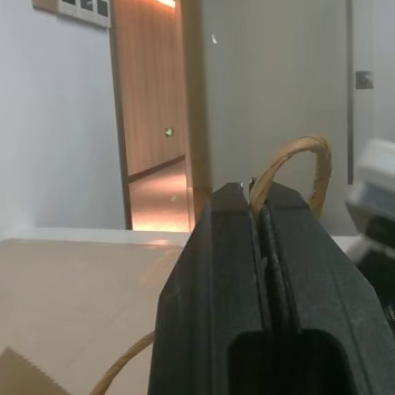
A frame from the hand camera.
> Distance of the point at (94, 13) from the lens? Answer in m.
Depth: 1.206 m.
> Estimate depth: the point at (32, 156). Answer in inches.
The depth is 38.0 in.
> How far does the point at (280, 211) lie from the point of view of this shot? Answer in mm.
That's 76 mm.
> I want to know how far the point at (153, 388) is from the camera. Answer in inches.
It's roughly 2.4 in from the lens.
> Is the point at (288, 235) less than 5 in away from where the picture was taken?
Yes.
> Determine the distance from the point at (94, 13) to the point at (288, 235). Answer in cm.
My estimate is 128.4 cm.
